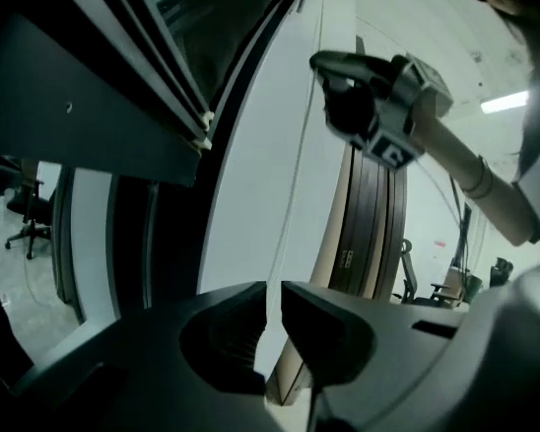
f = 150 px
Input: Say the depth of point (253, 205).
Output: About 30.2 centimeters
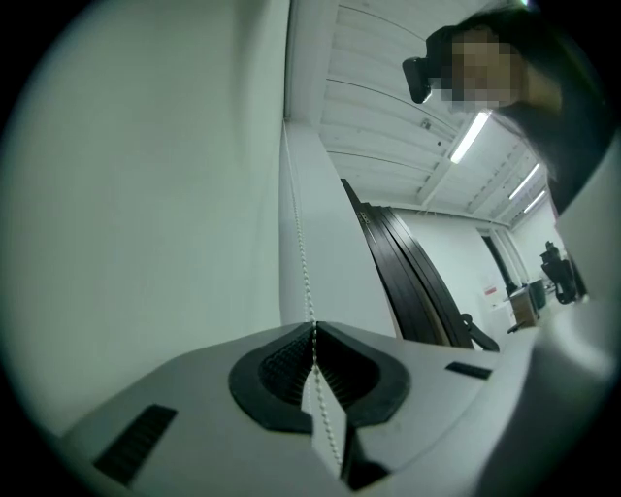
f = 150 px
Input: Say the depth of point (286, 117).
Output: About 87.2 centimeters
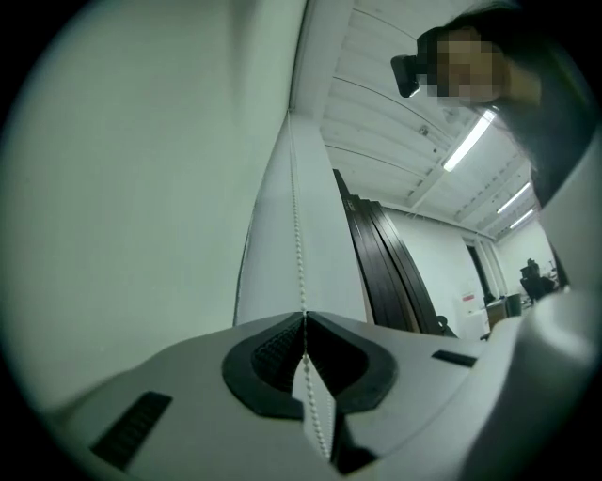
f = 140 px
Input: Say the depth of point (366, 209).
Output: About 69.9 centimeters
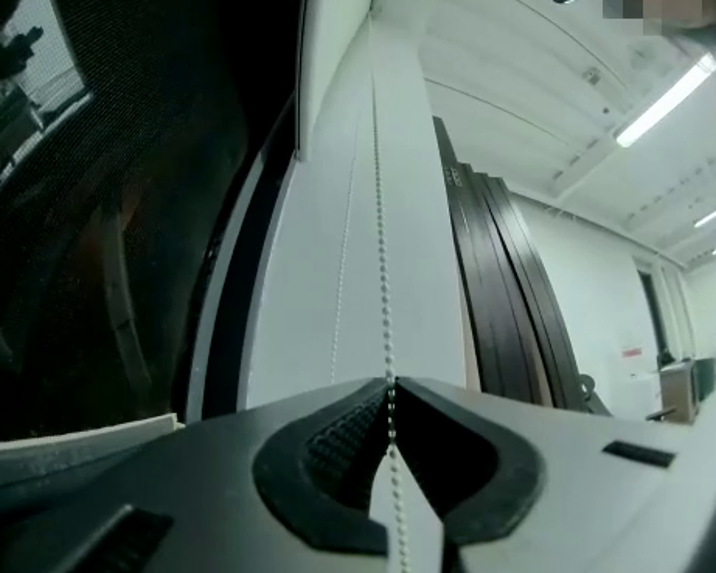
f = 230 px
Input: Say the depth of point (441, 388).
Output: About 8.9 centimeters
